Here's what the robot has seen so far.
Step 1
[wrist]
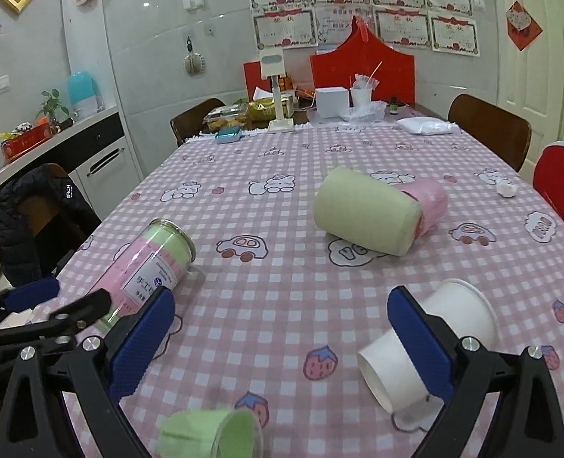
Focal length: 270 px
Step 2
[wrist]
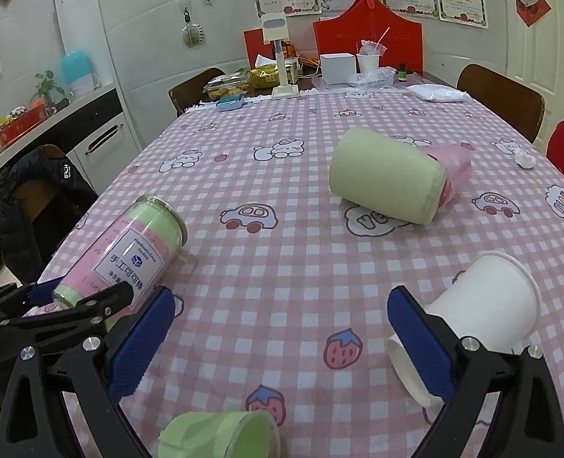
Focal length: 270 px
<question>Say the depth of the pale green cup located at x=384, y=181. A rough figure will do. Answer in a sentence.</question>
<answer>The camera is 222 mm from the pale green cup located at x=384, y=181.</answer>
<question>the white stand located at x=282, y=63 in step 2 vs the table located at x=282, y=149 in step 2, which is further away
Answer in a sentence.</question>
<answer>That's the white stand.</answer>
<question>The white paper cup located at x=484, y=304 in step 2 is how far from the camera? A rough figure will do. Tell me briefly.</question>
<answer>About 110 mm.</answer>
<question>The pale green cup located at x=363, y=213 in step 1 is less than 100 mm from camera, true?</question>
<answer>No.</answer>
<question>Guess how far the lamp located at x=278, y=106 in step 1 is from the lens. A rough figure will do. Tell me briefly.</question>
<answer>About 697 mm from the camera.</answer>
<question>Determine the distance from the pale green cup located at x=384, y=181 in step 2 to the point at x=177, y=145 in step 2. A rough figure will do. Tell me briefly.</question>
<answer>Roughly 428 mm.</answer>
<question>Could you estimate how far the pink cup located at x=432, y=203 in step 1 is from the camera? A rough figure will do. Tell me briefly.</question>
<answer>Depth: 268 mm.</answer>
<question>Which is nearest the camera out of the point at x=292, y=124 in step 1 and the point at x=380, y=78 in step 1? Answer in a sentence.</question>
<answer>The point at x=292, y=124 in step 1 is nearer the lens.</answer>
